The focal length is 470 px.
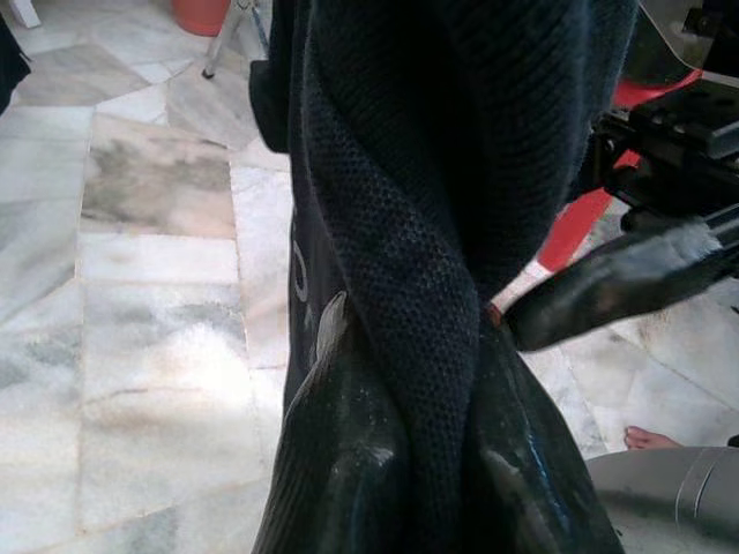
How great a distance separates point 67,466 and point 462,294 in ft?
2.877

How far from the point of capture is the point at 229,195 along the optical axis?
1063 millimetres

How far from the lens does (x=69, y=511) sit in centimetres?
69.0

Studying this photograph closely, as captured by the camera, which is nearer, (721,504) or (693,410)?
(721,504)

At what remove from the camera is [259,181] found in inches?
43.32

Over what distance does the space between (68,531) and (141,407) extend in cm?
19.4

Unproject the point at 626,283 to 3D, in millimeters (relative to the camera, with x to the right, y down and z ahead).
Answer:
(70, 2, 128)

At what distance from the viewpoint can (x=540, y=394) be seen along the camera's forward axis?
0.063 metres

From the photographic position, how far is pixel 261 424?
0.807 meters

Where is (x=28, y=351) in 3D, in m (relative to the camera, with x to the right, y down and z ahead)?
(-0.606, 0.132, 0.804)

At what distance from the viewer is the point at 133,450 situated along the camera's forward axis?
748 mm

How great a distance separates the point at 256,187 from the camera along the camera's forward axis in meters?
1.091

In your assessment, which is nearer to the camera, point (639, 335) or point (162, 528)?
point (162, 528)

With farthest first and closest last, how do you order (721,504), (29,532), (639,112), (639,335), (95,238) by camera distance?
1. (639,335)
2. (95,238)
3. (29,532)
4. (721,504)
5. (639,112)

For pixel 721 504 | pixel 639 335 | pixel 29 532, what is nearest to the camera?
pixel 721 504

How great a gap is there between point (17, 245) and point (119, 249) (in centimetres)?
18.8

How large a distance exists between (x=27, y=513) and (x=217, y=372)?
1.083 feet

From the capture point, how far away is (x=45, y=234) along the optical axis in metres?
0.930

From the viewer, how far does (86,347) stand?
32.44 inches

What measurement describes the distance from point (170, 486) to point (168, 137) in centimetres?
80.5

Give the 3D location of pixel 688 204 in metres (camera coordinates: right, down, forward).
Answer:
(0.103, -0.023, 0.150)

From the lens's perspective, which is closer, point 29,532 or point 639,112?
point 639,112

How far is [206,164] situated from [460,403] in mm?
1160
